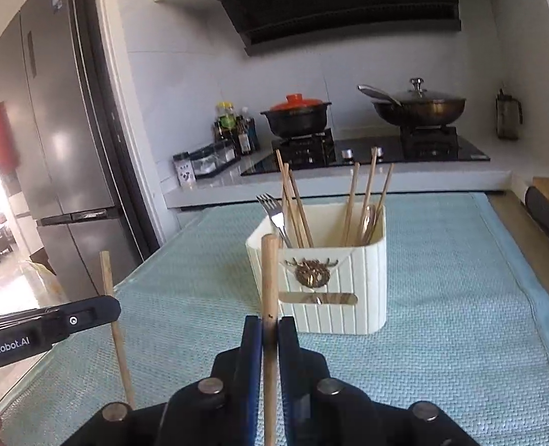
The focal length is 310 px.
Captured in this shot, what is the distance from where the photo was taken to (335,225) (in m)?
0.425

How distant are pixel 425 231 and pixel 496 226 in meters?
0.158

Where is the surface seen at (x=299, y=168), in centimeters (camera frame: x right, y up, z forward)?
(7.2, 16.2, 91.0)

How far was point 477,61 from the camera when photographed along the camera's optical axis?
36.69 inches

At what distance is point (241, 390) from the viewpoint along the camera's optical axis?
7.7 cm

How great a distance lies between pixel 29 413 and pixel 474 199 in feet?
3.093

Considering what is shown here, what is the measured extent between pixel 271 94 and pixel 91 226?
94.3 centimetres

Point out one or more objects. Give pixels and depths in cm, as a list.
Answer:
- fork [273,207]: 45.1 cm
- holder [334,281]: 33.1 cm

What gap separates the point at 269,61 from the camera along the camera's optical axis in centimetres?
123.3

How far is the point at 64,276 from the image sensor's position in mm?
1424

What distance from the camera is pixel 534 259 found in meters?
0.385

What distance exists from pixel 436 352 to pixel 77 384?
480mm

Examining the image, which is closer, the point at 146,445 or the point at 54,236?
the point at 146,445

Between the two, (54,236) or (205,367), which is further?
(54,236)

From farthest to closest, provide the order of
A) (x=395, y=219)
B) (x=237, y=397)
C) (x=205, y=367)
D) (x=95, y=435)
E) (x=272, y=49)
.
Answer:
(x=272, y=49), (x=395, y=219), (x=205, y=367), (x=237, y=397), (x=95, y=435)

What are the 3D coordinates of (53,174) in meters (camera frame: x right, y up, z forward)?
(-0.943, 0.225, 1.083)

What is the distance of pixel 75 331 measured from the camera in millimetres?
158

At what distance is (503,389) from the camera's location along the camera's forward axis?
0.220m
